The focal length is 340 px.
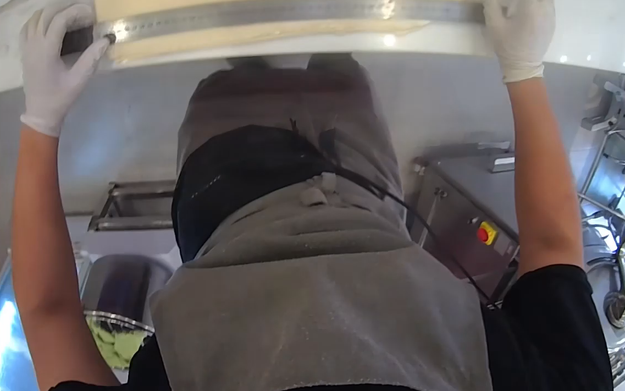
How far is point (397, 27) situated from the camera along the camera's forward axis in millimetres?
349

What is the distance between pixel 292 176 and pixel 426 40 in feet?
0.77

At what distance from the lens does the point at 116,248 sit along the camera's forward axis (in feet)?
3.54

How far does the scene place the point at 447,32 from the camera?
1.176ft

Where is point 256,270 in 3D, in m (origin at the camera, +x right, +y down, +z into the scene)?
(-0.045, 0.060, 0.264)

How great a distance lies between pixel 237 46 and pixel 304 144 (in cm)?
15.0

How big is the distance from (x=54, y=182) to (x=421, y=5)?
1.580ft

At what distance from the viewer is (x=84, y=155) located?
1230 mm

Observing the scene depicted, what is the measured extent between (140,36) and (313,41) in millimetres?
203

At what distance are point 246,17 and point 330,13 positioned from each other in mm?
93

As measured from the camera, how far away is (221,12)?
0.32 meters

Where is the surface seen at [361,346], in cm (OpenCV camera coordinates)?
(2.7, 8.9, 18.2)

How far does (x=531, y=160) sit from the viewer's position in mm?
346

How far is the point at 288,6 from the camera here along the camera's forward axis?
1.050 feet

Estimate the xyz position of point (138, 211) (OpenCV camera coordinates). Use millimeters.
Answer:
(-845, 102, 1488)

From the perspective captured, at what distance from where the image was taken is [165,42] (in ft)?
1.06

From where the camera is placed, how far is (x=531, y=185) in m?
0.35
